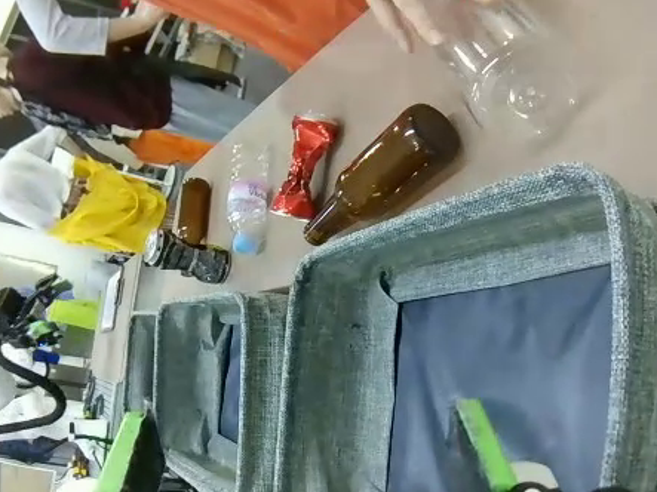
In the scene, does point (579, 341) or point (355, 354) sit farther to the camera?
point (355, 354)

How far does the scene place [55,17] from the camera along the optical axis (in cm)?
96.9

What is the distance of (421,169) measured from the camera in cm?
43.0

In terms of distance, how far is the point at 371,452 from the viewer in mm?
424

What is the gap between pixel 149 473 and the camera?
119 mm

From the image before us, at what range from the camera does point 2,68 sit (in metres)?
1.850

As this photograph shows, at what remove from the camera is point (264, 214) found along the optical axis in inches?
29.35

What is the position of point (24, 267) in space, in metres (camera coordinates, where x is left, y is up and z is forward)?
(3.193, -0.193, 5.030)

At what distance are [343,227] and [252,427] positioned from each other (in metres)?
0.211

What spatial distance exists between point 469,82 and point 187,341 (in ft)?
1.747

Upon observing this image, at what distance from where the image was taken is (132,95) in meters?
2.056

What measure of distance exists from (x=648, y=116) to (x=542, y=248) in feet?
0.358

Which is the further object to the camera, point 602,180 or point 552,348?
point 552,348

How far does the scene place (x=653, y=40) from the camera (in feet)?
0.917

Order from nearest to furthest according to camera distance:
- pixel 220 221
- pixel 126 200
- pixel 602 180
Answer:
pixel 602 180 → pixel 220 221 → pixel 126 200

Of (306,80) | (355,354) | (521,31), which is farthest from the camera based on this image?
(306,80)

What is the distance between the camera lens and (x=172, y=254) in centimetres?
78.1

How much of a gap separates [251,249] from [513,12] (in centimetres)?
46.4

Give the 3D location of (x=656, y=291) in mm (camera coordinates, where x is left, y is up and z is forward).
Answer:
(-147, -18, 208)

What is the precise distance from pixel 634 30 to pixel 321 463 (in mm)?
402

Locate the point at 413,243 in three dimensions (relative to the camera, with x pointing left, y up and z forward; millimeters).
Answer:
(-57, 2, 361)

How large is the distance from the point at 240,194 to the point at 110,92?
158.5 centimetres

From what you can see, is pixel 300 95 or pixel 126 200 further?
pixel 126 200
